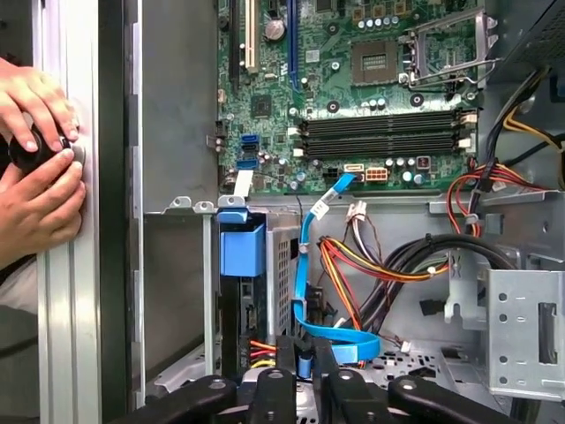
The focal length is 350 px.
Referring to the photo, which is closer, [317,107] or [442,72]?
[442,72]

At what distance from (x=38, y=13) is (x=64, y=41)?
5.7cm

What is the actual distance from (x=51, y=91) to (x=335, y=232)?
36.2 cm

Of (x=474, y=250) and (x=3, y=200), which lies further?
(x=3, y=200)

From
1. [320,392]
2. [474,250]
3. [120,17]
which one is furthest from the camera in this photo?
[474,250]

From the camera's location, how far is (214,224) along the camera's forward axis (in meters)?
0.22

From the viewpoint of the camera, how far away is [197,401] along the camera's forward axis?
94 millimetres

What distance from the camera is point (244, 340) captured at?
208mm

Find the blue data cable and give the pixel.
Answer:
[305,265]

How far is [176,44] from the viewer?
29.3 cm

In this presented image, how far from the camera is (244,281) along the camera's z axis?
0.688 feet

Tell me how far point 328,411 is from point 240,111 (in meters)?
0.30

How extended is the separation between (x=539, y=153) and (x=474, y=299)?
0.14 metres

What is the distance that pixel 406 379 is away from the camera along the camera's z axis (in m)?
0.11

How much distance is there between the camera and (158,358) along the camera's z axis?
0.25 meters

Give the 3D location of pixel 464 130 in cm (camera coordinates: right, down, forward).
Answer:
(14.8, -7.0, 28.2)

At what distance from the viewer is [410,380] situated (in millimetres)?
106

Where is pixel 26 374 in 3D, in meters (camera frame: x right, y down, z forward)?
(-0.934, 0.575, 1.261)
